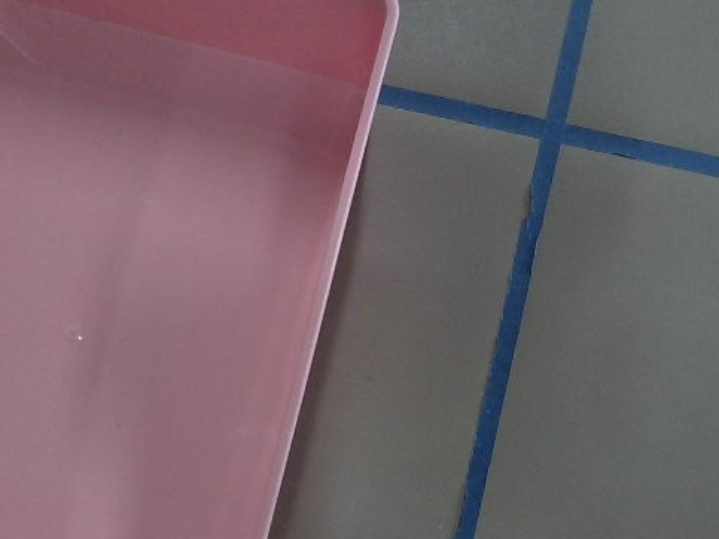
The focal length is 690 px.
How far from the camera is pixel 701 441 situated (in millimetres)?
334

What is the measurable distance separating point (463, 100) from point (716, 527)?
0.246m

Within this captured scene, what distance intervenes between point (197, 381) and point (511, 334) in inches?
6.19

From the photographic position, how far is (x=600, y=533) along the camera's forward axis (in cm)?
33.4

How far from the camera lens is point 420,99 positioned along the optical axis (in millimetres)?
345

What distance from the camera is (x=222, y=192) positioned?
345 millimetres

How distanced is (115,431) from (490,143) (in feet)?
0.769

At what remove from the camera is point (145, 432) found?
1.121 ft

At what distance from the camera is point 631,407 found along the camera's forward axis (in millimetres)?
336

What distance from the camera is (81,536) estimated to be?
34.1 centimetres

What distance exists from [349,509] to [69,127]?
236 millimetres

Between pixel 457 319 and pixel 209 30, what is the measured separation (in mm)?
182

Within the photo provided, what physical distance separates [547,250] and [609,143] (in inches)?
2.44

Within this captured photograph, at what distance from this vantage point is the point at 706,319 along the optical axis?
336 millimetres

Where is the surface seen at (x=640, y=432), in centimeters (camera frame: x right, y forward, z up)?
(13.9, 33.5, -8.1)

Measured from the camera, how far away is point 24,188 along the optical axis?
34.8cm

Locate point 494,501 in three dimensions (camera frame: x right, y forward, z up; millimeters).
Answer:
(67, 337, -114)

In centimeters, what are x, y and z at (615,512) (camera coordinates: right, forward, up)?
(12.6, 33.4, -12.0)
